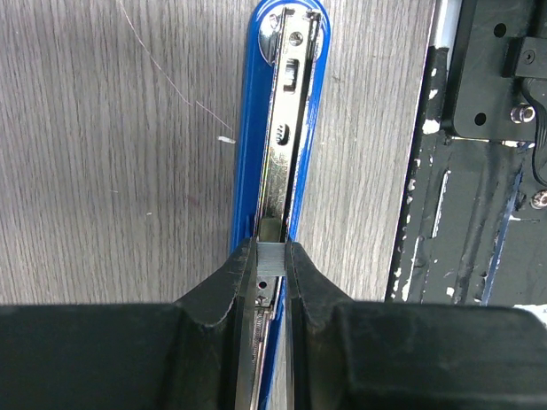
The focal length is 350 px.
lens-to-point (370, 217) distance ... 7.5 inches.
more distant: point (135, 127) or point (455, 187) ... Point (455, 187).
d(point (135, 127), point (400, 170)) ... 5.3 inches.
